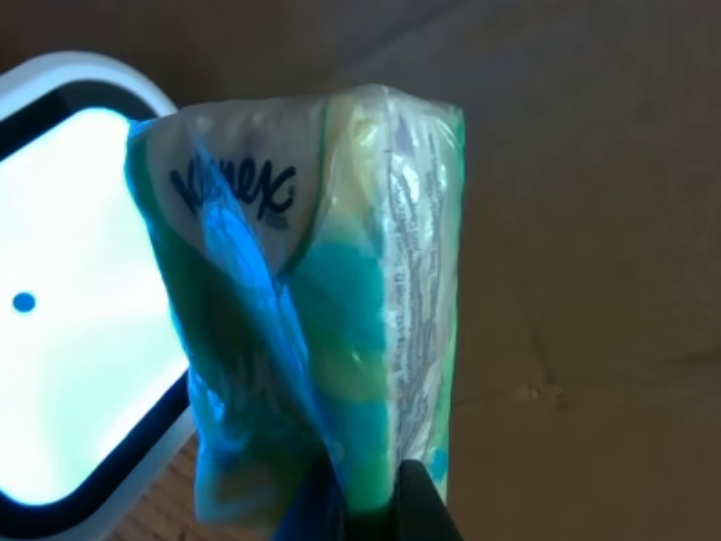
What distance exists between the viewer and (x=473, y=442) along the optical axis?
26.5 cm

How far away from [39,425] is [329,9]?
129 millimetres

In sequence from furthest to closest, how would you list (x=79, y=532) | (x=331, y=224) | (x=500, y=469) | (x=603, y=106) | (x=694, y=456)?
(x=500, y=469), (x=694, y=456), (x=603, y=106), (x=79, y=532), (x=331, y=224)

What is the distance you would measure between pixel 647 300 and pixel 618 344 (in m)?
0.02

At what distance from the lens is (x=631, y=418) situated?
22.7 centimetres

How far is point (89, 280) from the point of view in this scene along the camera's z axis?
12.8 centimetres

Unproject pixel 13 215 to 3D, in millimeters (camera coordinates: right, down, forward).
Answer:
(-69, -11, 119)

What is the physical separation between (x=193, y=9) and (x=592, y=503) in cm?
25.9

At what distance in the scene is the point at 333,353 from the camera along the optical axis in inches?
2.89

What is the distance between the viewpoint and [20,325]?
0.12m

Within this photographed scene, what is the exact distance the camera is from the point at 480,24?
158mm

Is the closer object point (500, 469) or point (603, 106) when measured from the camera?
point (603, 106)

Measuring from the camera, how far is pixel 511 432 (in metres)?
0.25

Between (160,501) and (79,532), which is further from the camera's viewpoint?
(160,501)

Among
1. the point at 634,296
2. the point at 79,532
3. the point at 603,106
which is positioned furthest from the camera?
the point at 634,296

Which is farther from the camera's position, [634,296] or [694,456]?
[694,456]

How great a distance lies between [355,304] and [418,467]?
3.0 cm

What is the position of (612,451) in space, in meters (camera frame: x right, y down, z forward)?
(0.105, 0.075, 0.241)

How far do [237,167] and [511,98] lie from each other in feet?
0.38

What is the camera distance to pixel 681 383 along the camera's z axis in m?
0.21

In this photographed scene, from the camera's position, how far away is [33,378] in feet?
0.39

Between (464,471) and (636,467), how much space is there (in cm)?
7.7

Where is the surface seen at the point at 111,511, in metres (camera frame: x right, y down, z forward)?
(-0.054, 0.052, 0.128)
